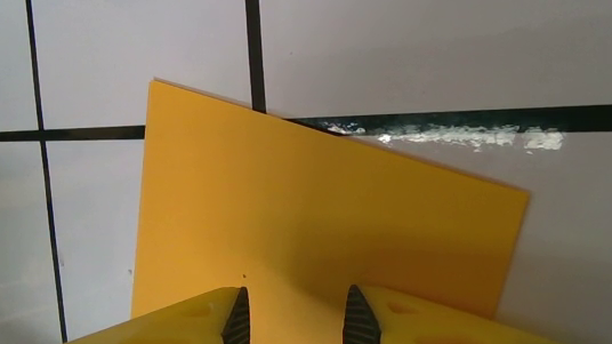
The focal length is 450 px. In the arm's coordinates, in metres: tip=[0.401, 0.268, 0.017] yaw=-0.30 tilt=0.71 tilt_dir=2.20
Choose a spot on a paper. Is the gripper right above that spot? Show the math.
Paper: at (315, 207)
Spot straight below the gripper: (318, 297)
Offset right in the image: about 0.000 m
Offset up in the image: about 0.020 m
Image right, in the arm's axes = (cos(yaw), sin(yaw)) = (cos(-0.30), sin(-0.30)) = (0.955, -0.296)
Image up, in the arm's axes = (-sin(yaw), cos(yaw)) = (0.296, 0.955)
Move = offset right * image right + offset up * image up = 0.000 * (0.955, -0.296) + 0.020 * (0.296, 0.955) = (0.006, 0.019) m
New position = tip + move = (0.401, 0.268) + (0.006, 0.019) = (0.407, 0.287) m
Distance to move = sqrt(0.006^2 + 0.019^2) = 0.01992 m
Lined up (within 0.02 m)? 0.01992 < 0.02, so yes
